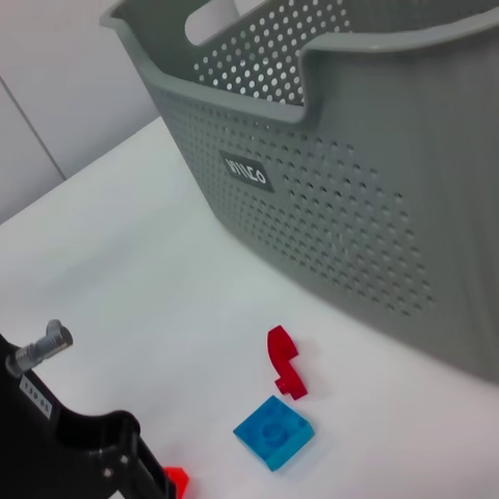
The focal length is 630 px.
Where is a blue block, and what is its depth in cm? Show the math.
Pixel: (276, 431)
Opposite edges: (254, 411), (296, 453)
Apparent size = √((296 - 254)² + (453 - 411)²) = 59 px
Actual size ≈ 3.3 cm
Depth = focal length × actual size / apparent size = 630 × 3.3 / 59 = 35.2 cm
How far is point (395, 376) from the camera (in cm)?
34.7
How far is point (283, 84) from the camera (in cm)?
56.1
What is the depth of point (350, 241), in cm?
32.7
